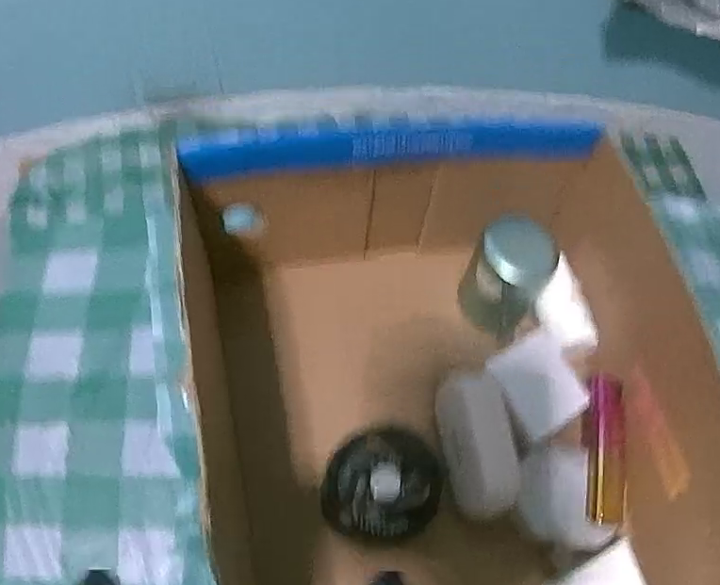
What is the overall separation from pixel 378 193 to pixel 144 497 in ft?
0.671

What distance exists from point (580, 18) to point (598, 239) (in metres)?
0.616

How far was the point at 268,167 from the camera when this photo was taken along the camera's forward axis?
272 mm

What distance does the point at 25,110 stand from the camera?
741mm

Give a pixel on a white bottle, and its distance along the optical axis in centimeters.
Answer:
[569,307], 32.0 centimeters

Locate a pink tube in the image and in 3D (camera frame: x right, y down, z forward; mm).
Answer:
(607, 448), at (133, 73, 278)

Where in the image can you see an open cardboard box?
[235, 514]

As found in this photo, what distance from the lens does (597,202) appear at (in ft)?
1.016

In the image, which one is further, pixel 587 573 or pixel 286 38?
pixel 286 38

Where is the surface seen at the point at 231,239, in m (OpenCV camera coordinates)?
(-0.070, -0.030, 0.317)

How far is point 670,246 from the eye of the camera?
0.254 metres

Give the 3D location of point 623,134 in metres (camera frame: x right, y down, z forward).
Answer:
(0.475, -0.302, 0.938)

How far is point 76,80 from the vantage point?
72.8cm

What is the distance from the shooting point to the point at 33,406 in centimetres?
29.2

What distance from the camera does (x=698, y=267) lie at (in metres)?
0.395

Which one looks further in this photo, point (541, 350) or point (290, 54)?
point (290, 54)

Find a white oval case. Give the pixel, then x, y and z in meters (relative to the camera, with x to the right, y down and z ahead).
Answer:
[475,448], at (0.057, 0.072, 0.269)

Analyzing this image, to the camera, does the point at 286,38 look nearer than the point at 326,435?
No

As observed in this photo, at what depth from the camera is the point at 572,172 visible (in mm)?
317

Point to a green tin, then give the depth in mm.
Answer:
(508, 274), 292 mm

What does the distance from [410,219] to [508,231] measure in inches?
2.37

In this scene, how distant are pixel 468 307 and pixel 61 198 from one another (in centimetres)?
67.6

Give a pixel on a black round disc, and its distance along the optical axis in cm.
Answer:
[381, 486], 26.1 cm
